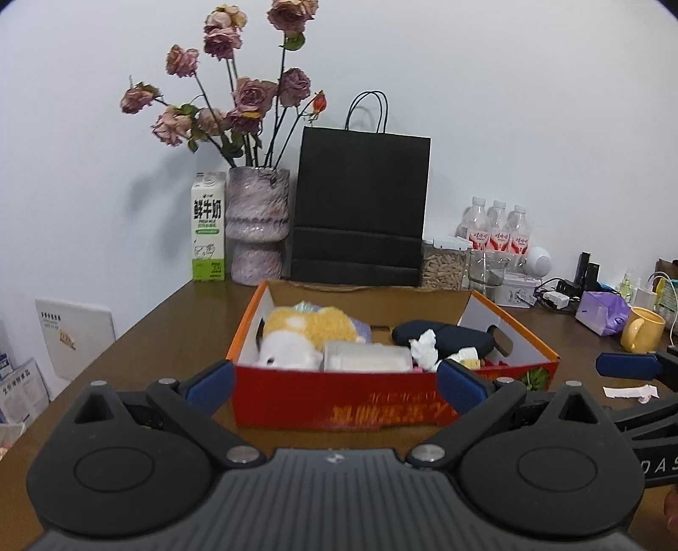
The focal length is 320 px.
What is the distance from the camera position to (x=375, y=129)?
25.94 inches

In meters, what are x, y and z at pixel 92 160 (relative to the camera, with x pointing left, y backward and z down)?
(0.700, -0.655, -0.353)

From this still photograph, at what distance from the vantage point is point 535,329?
1.698ft

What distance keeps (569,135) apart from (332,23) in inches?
27.55

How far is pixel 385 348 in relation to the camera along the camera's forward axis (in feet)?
0.98

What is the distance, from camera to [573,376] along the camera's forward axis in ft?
1.17

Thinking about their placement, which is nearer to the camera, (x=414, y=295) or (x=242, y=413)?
(x=242, y=413)

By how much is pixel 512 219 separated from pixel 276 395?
71.4 centimetres

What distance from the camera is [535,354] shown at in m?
0.31

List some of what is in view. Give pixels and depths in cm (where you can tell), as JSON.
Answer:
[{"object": "black paper bag", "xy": [360, 212], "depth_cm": 60.7}, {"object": "dark blue case", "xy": [445, 337], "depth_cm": 38.5}, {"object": "milk carton", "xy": [208, 233], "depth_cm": 62.8}, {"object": "glass", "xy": [487, 269]}, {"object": "clear plastic container", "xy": [367, 358]}]

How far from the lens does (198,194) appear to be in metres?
0.60

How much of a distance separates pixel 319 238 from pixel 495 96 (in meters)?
0.58

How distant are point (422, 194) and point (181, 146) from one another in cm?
58.2

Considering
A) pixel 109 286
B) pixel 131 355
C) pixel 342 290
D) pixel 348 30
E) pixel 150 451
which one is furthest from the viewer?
pixel 109 286

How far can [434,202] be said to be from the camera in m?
0.71

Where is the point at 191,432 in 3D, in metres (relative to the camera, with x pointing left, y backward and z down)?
(0.035, -0.065, 0.036)

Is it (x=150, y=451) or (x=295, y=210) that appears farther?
(x=295, y=210)

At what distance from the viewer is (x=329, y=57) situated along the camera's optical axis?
1.972 feet
